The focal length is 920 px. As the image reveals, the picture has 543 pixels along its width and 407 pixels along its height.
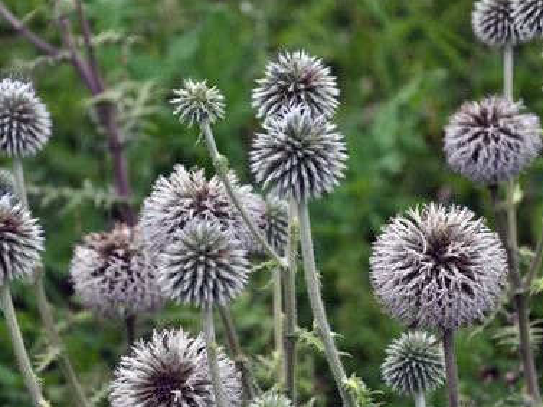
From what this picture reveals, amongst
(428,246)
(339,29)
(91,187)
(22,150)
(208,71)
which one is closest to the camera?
(428,246)

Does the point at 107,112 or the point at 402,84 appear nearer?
the point at 107,112

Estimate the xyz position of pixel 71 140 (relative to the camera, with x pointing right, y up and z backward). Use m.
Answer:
(-1.23, 0.39, -5.72)

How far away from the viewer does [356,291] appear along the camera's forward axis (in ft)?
14.3

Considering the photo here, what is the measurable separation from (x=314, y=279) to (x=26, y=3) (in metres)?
4.60

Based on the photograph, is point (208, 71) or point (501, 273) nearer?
point (501, 273)

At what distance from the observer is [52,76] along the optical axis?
547cm

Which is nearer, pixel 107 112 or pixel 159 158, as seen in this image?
pixel 107 112

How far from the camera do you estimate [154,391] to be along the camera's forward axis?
2359mm

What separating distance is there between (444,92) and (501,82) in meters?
0.36

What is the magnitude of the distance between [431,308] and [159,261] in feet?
2.48

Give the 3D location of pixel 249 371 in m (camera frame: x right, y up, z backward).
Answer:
(-0.06, -0.50, -2.74)

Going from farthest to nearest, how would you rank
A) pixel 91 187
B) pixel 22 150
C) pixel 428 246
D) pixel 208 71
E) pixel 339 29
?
pixel 339 29 > pixel 208 71 > pixel 91 187 > pixel 22 150 > pixel 428 246

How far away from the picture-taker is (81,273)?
3.11 m

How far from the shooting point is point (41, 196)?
16.7ft

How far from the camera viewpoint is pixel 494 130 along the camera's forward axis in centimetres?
292

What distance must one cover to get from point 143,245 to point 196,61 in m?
2.62

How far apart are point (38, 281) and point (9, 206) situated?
0.39m

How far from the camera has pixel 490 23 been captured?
10.3ft

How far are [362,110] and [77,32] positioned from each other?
6.86ft

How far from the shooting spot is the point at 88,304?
3.11 m

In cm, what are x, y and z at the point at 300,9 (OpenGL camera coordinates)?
(20, 135, -642)

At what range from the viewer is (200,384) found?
7.78 ft
